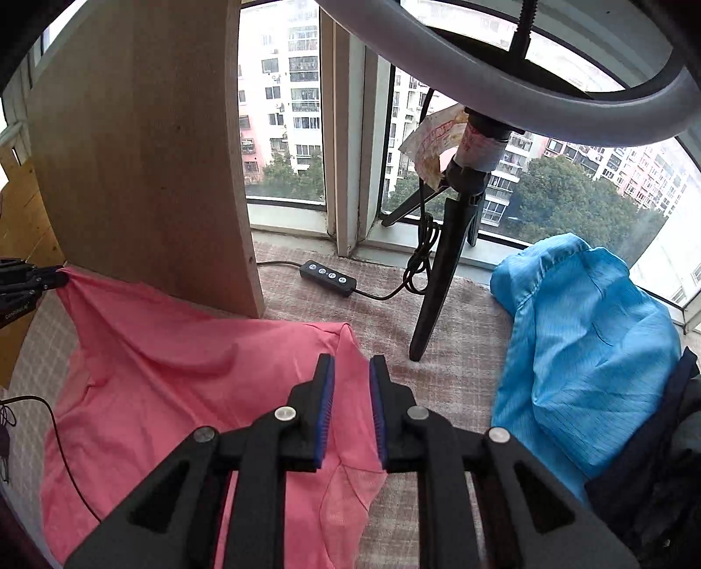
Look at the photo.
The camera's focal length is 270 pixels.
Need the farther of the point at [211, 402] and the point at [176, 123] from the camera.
It's the point at [211, 402].

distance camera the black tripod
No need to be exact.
That's 18 cm.

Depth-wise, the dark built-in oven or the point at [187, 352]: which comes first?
I'd need a view that shows the dark built-in oven, and this one doesn't.

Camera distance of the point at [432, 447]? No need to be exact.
7 cm or so.

